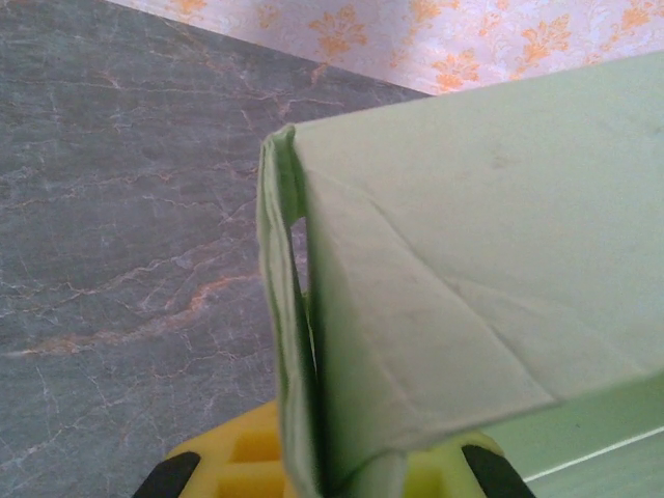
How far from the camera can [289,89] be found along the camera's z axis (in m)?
0.39

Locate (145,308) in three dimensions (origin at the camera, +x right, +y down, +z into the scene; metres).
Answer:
(-0.109, 0.035, 0.244)

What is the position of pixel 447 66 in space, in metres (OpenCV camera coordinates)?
(0.134, -0.203, 0.449)

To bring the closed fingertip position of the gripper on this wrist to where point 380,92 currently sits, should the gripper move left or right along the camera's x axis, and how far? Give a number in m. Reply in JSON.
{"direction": "right", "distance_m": 0.057}

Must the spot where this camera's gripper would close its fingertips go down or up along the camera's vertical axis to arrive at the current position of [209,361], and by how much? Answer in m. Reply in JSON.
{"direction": "down", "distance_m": 0.032}

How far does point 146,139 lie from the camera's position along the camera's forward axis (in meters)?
0.30

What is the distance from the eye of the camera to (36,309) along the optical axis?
0.729 ft

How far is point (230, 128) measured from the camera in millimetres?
338

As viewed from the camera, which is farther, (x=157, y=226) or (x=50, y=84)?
(x=50, y=84)

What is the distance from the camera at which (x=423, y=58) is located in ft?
1.44

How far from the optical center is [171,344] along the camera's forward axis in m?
0.24

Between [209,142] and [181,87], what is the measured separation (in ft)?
0.20

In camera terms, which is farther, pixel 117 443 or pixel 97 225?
pixel 97 225

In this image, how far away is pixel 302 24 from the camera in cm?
39.4

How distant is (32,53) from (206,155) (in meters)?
0.15

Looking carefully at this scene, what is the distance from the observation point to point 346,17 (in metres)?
0.39

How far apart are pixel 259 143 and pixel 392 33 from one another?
0.19 metres

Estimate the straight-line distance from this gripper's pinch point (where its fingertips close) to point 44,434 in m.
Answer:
0.18

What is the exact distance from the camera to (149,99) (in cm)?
32.3

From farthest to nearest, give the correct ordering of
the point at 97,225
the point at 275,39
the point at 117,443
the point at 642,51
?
the point at 642,51 → the point at 275,39 → the point at 97,225 → the point at 117,443

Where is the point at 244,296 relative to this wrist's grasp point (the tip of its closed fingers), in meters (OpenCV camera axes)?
(-0.056, -0.004, 0.177)

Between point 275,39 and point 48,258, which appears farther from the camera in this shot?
point 275,39

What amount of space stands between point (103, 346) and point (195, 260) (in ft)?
0.24

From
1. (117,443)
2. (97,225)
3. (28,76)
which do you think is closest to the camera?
(117,443)

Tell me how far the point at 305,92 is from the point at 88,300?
27.0cm

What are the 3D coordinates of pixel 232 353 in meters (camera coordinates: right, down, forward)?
(-0.057, 0.063, 0.249)

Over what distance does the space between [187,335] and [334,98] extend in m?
0.28
